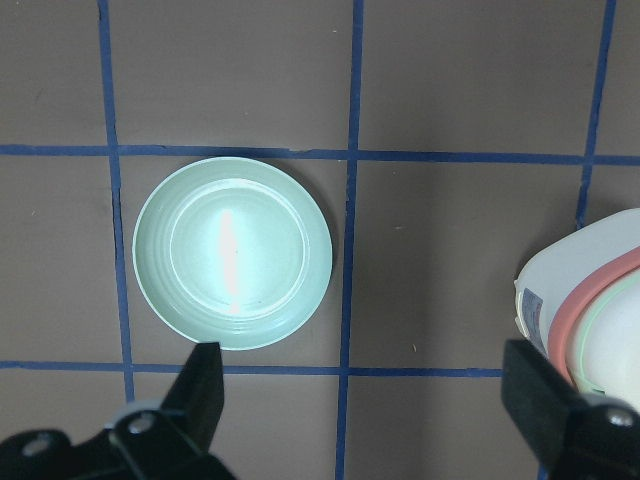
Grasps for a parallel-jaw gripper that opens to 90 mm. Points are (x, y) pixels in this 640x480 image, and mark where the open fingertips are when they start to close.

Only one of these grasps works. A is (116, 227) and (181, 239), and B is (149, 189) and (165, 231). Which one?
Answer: A

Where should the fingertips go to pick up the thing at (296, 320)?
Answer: [[156, 175], [185, 205]]

